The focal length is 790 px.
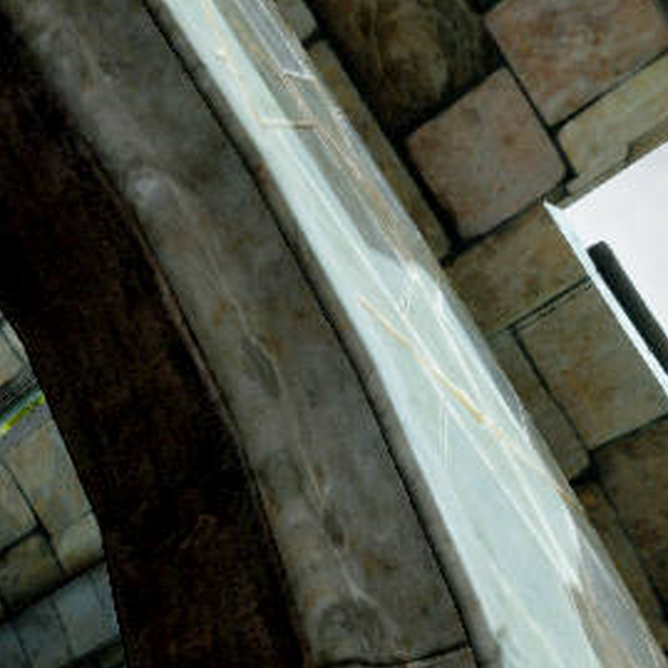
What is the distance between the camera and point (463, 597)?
3.99 ft

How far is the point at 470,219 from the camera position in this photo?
171 inches

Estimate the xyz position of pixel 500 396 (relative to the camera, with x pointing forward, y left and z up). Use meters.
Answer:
(3.51, -0.67, -0.29)

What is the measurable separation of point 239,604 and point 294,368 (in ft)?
1.51

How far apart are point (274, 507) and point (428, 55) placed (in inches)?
134

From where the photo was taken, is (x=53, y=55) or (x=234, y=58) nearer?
(x=53, y=55)

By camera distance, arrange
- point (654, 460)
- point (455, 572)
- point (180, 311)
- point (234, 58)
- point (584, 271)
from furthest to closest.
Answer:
1. point (584, 271)
2. point (654, 460)
3. point (234, 58)
4. point (180, 311)
5. point (455, 572)

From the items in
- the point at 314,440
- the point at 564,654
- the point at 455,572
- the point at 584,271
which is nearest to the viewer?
the point at 455,572

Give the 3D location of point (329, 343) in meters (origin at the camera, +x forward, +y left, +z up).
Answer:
(1.55, 0.02, -0.03)

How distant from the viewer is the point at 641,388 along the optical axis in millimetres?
3954

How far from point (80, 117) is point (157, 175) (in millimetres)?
187

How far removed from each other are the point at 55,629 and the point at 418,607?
4.35 m

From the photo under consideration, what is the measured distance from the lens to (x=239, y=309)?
1578mm

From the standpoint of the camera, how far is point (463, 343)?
11.1ft

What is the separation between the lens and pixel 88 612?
4.74 m

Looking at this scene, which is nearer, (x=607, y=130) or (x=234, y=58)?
(x=234, y=58)

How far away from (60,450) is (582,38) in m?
3.57

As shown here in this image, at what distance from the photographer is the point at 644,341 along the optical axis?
4.44 metres

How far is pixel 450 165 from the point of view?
4344 mm

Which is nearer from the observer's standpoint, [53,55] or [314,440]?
[314,440]

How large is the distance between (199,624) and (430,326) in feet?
5.52

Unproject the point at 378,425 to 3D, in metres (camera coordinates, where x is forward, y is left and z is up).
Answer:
(1.43, -0.07, -0.17)

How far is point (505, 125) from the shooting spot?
4.27 meters
